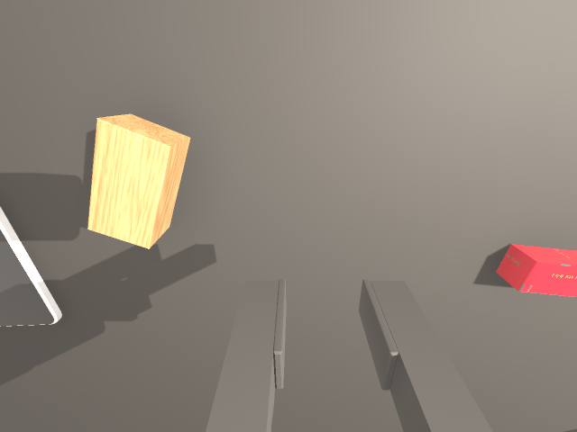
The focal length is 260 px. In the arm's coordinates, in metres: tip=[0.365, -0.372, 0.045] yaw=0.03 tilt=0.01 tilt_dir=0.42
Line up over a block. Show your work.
Block: pixel (134, 178)
Where the gripper would land: (306, 190)
Error right in the picture ~ -0.104 m
Error up in the picture ~ 0.021 m
Picture right, in the arm's axes = (cos(yaw), sin(yaw)) = (cos(0.03), sin(0.03)) = (1.000, 0.030)
Picture up, in the arm's axes = (-sin(yaw), cos(yaw)) = (-0.030, 1.000)
Move = error right * picture right + error up * picture up = -0.104 * (1.000, 0.030) + 0.021 * (-0.030, 1.000) = (-0.105, 0.018) m
Target = tip + move = (0.365, -0.372) + (-0.105, 0.018) = (0.260, -0.354) m
Distance to move = sqrt((-0.105)**2 + 0.018**2) = 0.107 m
Lined up before the move (within 0.02 m)? 0.107 >= 0.02, so no
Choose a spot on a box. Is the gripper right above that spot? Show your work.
Box: pixel (540, 270)
Where the gripper would land: (306, 190)
Error right in the picture ~ 0.169 m
Error up in the picture ~ -0.055 m
Picture right, in the arm's axes = (cos(yaw), sin(yaw)) = (cos(0.03), sin(0.03)) = (1.000, 0.030)
Picture up, in the arm's axes = (-sin(yaw), cos(yaw)) = (-0.030, 1.000)
Move = error right * picture right + error up * picture up = 0.169 * (1.000, 0.030) + (-0.055) * (-0.030, 1.000) = (0.171, -0.050) m
Target = tip + move = (0.365, -0.372) + (0.171, -0.050) = (0.536, -0.422) m
Distance to move = sqrt(0.171**2 + (-0.050)**2) = 0.178 m
Lined up (within 0.02 m)? 0.178 >= 0.02, so no
